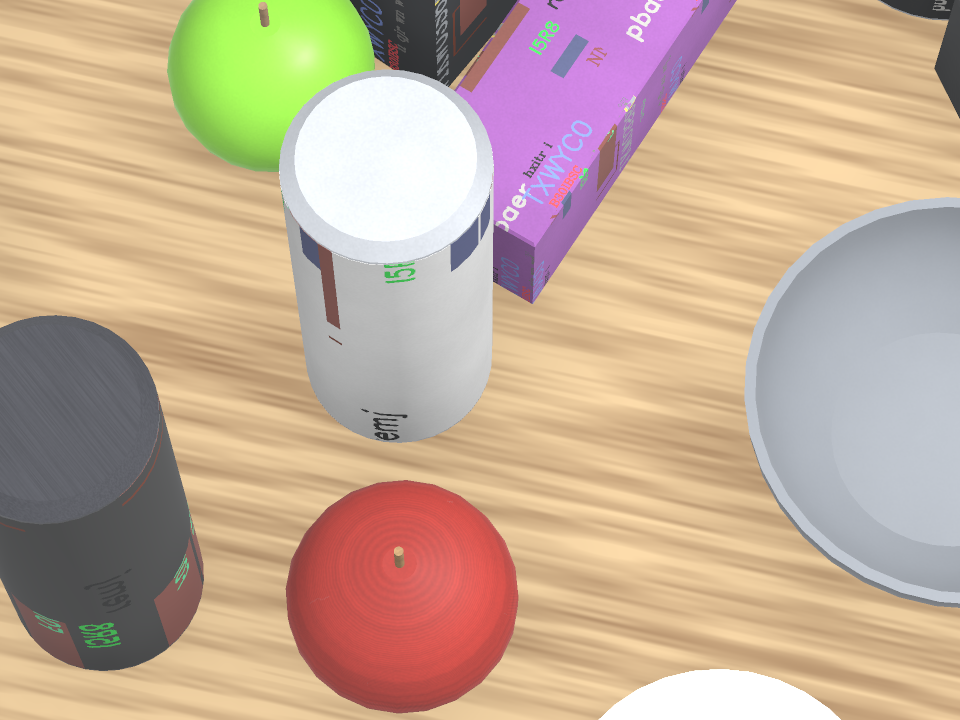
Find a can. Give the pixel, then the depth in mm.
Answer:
(391, 251), 738 mm

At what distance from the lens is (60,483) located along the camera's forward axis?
713 mm

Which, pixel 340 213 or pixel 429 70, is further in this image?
pixel 429 70

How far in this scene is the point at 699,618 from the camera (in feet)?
2.758

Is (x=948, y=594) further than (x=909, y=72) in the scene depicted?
No

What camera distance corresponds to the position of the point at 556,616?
2.759 ft

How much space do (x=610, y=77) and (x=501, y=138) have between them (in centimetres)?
3.6

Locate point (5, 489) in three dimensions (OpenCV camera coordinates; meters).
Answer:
(-0.112, 0.030, 0.713)

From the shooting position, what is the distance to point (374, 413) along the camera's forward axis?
0.836 m

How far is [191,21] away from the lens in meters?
0.858

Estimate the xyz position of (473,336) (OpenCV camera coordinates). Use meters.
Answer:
(-0.002, -0.006, 0.811)

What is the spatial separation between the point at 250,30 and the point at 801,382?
0.184 meters

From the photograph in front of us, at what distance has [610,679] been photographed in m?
0.834

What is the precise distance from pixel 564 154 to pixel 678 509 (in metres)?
0.105

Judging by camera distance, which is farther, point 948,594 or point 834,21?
point 834,21

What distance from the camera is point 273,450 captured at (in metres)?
0.859

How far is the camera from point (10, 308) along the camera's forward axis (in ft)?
2.873

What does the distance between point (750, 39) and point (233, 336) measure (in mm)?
180
